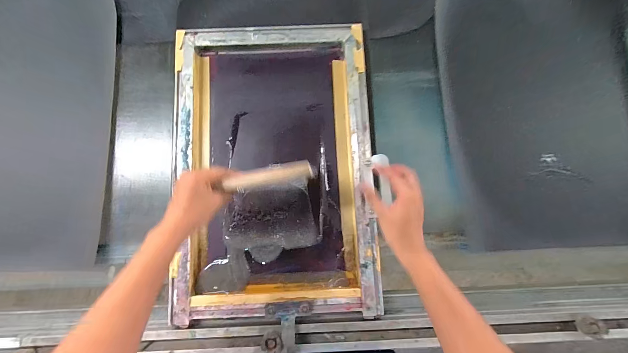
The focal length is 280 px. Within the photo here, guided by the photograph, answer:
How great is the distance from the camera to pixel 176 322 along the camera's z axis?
0.519 meters

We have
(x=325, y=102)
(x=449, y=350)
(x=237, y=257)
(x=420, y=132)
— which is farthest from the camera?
(x=420, y=132)

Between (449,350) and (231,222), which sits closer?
(449,350)

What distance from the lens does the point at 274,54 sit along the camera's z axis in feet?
1.975

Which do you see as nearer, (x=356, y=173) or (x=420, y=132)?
(x=356, y=173)

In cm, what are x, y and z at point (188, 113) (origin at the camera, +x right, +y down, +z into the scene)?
(-25.4, -12.8, 57.2)

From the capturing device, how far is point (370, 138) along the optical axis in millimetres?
578

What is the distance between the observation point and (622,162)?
623 mm

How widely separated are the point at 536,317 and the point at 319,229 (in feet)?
1.563

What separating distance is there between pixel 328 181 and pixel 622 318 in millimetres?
604

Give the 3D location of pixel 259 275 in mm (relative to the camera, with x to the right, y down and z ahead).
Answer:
(-107, 195, 556)

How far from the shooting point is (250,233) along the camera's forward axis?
0.567 m

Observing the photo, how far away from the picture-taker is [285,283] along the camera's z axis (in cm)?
55.3

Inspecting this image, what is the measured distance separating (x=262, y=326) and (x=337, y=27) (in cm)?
61.7

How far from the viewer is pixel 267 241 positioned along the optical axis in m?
0.565

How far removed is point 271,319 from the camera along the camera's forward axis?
521 mm

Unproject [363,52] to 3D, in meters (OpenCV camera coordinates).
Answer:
(0.103, -0.261, 0.595)

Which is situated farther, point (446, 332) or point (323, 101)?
point (323, 101)

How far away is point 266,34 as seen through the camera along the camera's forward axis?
1.964ft

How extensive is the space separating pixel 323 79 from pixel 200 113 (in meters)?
0.271

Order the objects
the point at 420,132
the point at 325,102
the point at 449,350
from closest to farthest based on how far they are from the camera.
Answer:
the point at 449,350 → the point at 325,102 → the point at 420,132

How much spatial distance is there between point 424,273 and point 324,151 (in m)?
0.303

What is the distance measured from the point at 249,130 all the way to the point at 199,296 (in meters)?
0.339
